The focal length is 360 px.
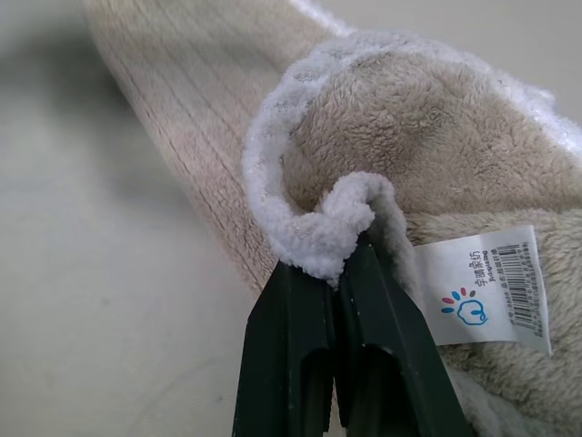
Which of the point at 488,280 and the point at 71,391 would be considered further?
the point at 71,391

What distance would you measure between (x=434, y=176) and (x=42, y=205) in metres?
0.163

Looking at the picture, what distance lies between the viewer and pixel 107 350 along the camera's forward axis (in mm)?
127

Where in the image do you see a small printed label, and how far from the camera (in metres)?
(483, 291), 0.087 metres

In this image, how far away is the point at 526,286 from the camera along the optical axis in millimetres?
84

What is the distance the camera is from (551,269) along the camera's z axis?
89 mm

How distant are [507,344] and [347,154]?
62 millimetres

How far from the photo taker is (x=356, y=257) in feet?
0.224

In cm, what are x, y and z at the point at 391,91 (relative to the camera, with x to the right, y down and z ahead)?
(2.8, -3.3, 9.5)

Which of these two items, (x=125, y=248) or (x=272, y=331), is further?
(x=125, y=248)

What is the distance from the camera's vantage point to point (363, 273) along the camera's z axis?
6.6cm

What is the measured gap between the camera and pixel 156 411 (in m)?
0.115

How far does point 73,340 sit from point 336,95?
124mm

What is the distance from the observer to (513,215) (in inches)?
3.83

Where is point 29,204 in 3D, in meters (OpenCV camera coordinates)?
(-0.117, -0.006, 0.161)

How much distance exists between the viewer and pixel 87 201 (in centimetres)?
15.7

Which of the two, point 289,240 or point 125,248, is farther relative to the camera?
point 125,248

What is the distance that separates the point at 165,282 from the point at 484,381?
0.105 m
